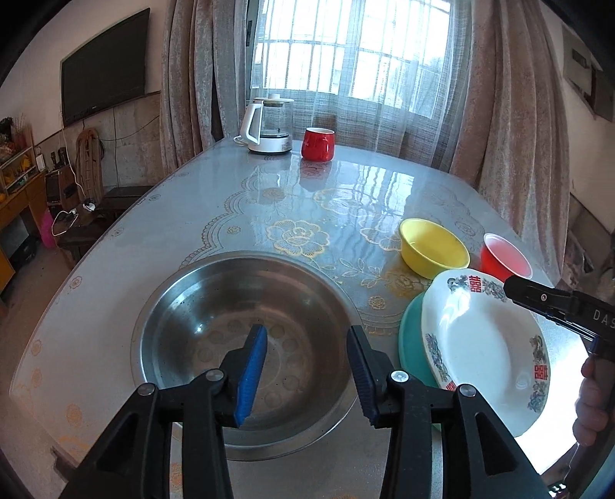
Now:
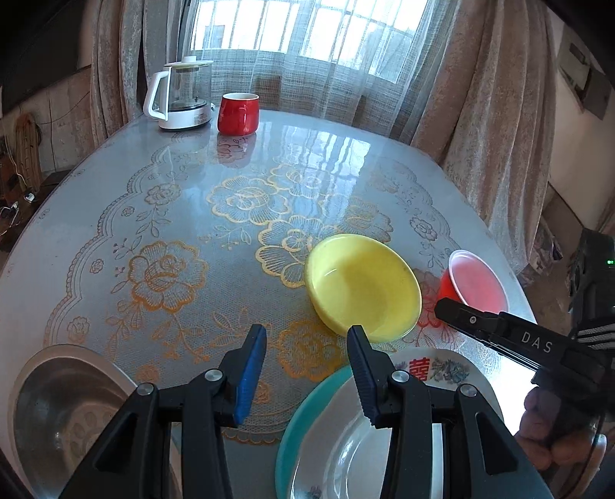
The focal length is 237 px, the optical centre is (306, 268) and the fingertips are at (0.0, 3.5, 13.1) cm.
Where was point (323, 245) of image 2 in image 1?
[407, 222]
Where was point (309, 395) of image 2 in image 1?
[408, 306]
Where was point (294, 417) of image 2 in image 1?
[403, 318]
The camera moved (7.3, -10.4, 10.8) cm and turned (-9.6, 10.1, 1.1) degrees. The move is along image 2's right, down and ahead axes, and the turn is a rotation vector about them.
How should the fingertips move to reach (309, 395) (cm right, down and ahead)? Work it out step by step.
Same point in image 1: (408, 306)
Lens distortion: too large to triangulate
Depth ≈ 16.1 cm
Right of the camera ≈ 0.3 cm
Down from the camera ≈ 9.6 cm
From the fingertips = (right, down, depth) − fingertips = (0.3, 9.6, 16.1) − (0.0, 3.5, 13.1) = (0.3, 6.1, 3.0) cm
Would closing now pinch that exact spot? no
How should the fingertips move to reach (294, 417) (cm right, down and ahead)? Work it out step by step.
Same point in image 1: (403, 318)
Lens distortion: too large to triangulate
Depth ≈ 14.7 cm
Right of the camera ≈ -0.8 cm
Down from the camera ≈ 10.9 cm
From the fingertips = (right, down, depth) − fingertips = (-0.8, 10.9, 14.7) − (0.0, 3.5, 13.1) = (-0.8, 7.4, 1.6) cm
Would closing now pinch that exact spot? no
